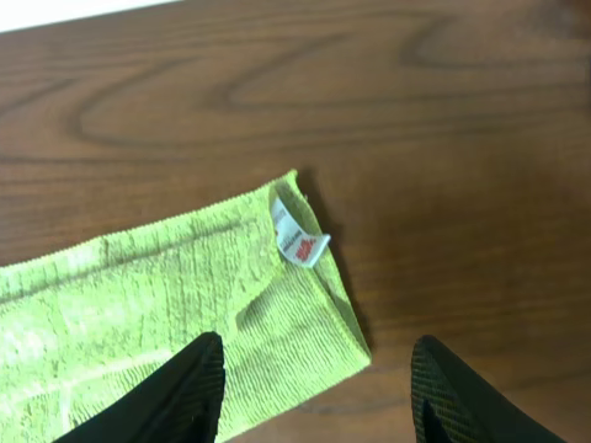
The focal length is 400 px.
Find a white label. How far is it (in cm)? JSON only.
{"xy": [301, 246], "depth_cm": 20.1}
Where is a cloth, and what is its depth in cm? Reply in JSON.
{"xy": [52, 330], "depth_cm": 19.8}
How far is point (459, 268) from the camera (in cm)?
20.7
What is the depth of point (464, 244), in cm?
21.2
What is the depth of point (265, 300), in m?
0.201
